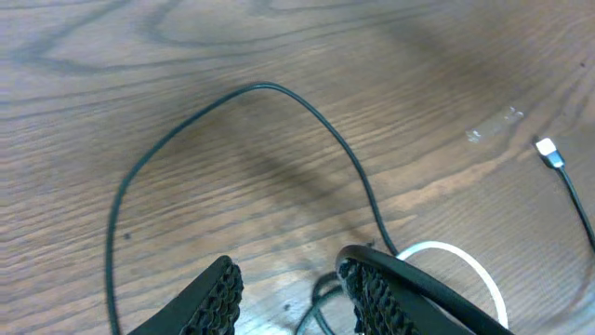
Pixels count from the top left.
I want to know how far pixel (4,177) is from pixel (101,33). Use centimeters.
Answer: 13.5 centimeters.
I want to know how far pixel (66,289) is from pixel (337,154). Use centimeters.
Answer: 22.7 centimeters.
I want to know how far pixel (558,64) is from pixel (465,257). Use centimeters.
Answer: 28.0 centimeters.
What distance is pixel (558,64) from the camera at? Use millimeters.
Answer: 365 millimeters.
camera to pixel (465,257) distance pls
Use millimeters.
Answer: 274 millimeters.
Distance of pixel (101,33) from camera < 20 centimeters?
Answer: No.
